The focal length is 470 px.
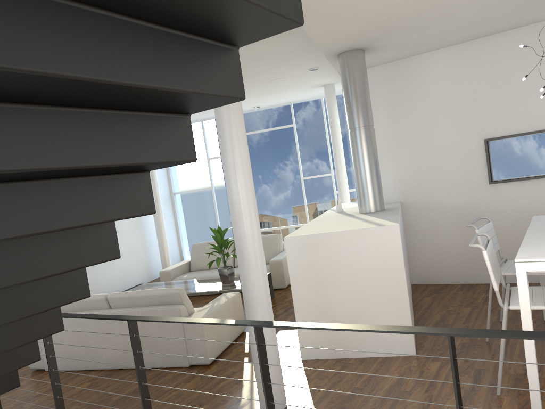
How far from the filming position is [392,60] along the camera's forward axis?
178 inches

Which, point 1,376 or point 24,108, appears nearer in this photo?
point 24,108

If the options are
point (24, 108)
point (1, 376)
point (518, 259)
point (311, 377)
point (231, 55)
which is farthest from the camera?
point (311, 377)

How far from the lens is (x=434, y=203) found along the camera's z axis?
4.54 m

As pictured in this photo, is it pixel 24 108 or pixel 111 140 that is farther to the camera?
pixel 111 140

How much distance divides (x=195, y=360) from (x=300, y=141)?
484 cm

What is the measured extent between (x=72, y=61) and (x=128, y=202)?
77 centimetres

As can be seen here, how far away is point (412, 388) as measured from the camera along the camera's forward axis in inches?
101

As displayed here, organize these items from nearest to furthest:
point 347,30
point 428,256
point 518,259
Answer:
point 518,259 → point 347,30 → point 428,256

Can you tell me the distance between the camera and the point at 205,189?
8.02 metres

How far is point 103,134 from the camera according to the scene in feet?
4.43

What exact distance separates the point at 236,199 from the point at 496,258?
146 centimetres

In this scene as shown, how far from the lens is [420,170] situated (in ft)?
15.0

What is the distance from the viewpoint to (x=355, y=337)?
3.08 m

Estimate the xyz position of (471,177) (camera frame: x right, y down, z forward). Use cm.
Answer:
(183, -37, 433)

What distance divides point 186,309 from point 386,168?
2.49m

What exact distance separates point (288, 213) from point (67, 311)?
4481 millimetres

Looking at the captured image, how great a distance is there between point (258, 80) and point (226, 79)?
4.12 m

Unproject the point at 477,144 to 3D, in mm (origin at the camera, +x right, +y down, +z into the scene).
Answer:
(1851, -658, 4268)

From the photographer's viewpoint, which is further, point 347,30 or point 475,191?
point 475,191

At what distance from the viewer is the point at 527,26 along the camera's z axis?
155 inches

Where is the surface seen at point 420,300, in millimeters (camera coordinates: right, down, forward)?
(1302, 738, 4161)

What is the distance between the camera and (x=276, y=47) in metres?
4.21
